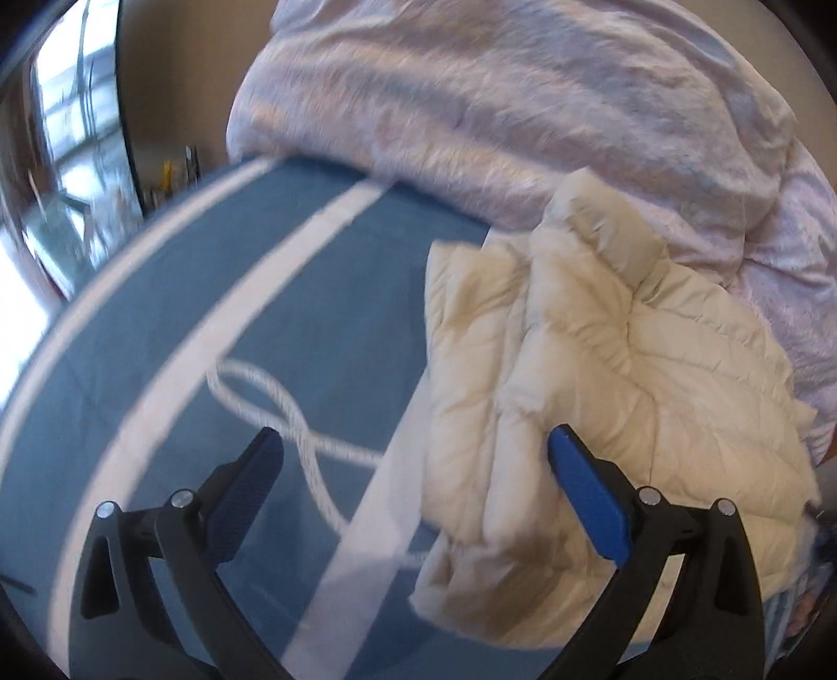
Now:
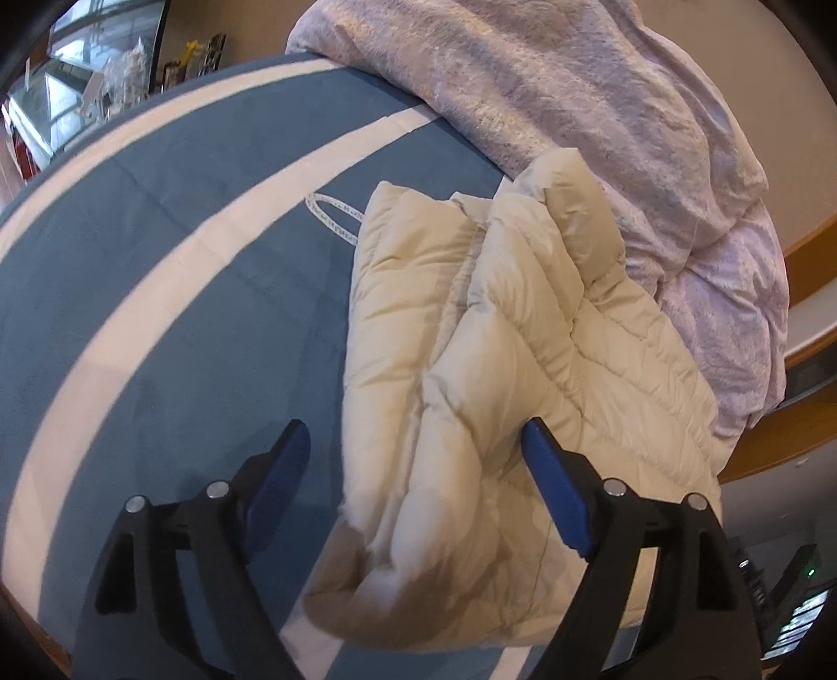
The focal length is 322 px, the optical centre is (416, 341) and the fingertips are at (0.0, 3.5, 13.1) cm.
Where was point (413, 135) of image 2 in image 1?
[354, 223]
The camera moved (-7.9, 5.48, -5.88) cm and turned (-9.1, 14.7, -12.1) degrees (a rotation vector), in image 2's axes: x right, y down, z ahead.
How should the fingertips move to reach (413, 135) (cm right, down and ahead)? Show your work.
Match in image 1: (354, 223)
Lens distortion: large, but it mostly cancels out here
Without the rotation = (354, 223) rotated by (9.1, -14.7, 12.1) degrees = (291, 126)
Shift in x = 291 − 413 = -122 px
Pixels from centre = 291 − 416 = -125 px
Depth = (focal length × move right − pixels from centre × move ahead) ÷ shift = (322 × (-7.9) − (-125) × (-5.88)) ÷ (-122) = (-2543.8 − 735) ÷ (-122) = -3278.8 ÷ (-122) = 26.9 cm
Right of the camera ≈ -0.4 cm
Down from the camera ≈ -20.1 cm
Offset = (right, down, depth) − fingertips = (-0.4, -20.1, 26.9) − (0.0, 3.5, 13.1) = (-0.4, -23.6, 13.8) cm
Is that point where the fingertips would close? no
